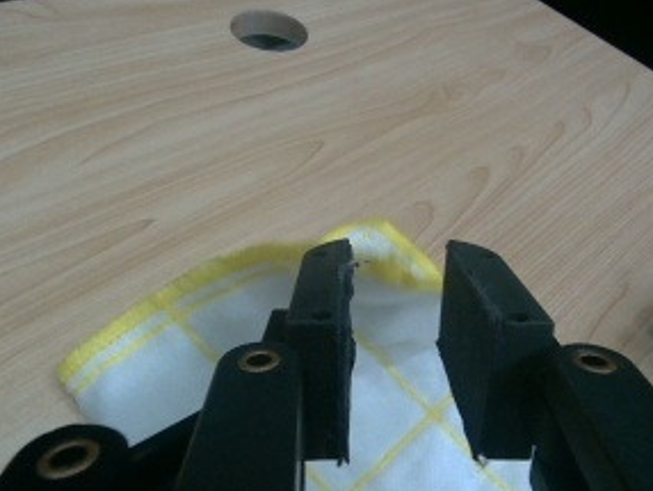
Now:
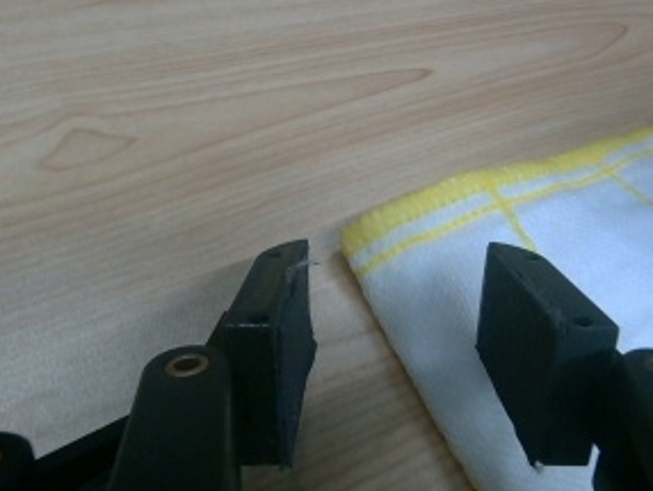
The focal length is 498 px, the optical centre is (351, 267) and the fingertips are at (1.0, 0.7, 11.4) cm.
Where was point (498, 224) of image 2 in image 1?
[175, 335]
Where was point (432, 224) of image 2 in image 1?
[120, 348]
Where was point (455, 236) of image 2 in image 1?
[141, 352]
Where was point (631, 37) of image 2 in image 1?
[326, 149]
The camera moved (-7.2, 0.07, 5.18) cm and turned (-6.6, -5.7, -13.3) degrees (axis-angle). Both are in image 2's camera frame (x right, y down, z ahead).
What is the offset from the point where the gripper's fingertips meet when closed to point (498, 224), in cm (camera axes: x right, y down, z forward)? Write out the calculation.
Match in image 1: (175, 335)
Lens distortion: small
With the camera's turn undone = (175, 335) rotated by (6.6, 5.7, 13.3) degrees = (225, 241)
Parallax in x = 225 − 498 = -273 px
Pixels from centre = 225 − 351 = -126 px
Depth = (focal length × move right − pixels from centre × move ahead) ÷ parallax = (498 × (-7.2) − (-126) × 5.18) ÷ (-273) = (-3585.6 − (-652.68)) ÷ (-273) = -2932.92 ÷ (-273) = 10.7 cm
Right of the camera = (x − centre x) × depth ÷ focal length = (498 − 351) × 10.7 ÷ 498 = 3.2 cm
Down from the camera = (y − centre y) × depth ÷ focal length = (224 − 267) × 10.7 ÷ 498 = -0.9 cm
Offset = (right, down, depth) − fingertips = (3.2, -0.9, 10.7) − (1.0, 0.7, 11.4) = (2.2, -1.6, -0.7) cm
Between the fingers? maybe
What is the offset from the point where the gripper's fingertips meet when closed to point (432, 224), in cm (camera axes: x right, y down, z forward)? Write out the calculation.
Match in image 1: (120, 348)
Lens distortion: small
With the camera's turn undone = (120, 348) rotated by (6.6, 5.7, 13.3) degrees = (173, 241)
Parallax in x = 173 − 432 = -259 px
Pixels from centre = 173 − 351 = -178 px
Depth = (focal length × move right − pixels from centre × move ahead) ÷ parallax = (498 × (-7.2) − (-178) × 5.18) ÷ (-259) = (-3585.6 − (-922.04)) ÷ (-259) = -2663.56 ÷ (-259) = 10.3 cm
Right of the camera = (x − centre x) × depth ÷ focal length = (432 − 351) × 10.3 ÷ 498 = 1.7 cm
Down from the camera = (y − centre y) × depth ÷ focal length = (224 − 267) × 10.3 ÷ 498 = -0.9 cm
Offset = (right, down, depth) − fingertips = (1.7, -0.9, 10.3) − (1.0, 0.7, 11.4) = (0.7, -1.6, -1.1) cm
Between the fingers? no
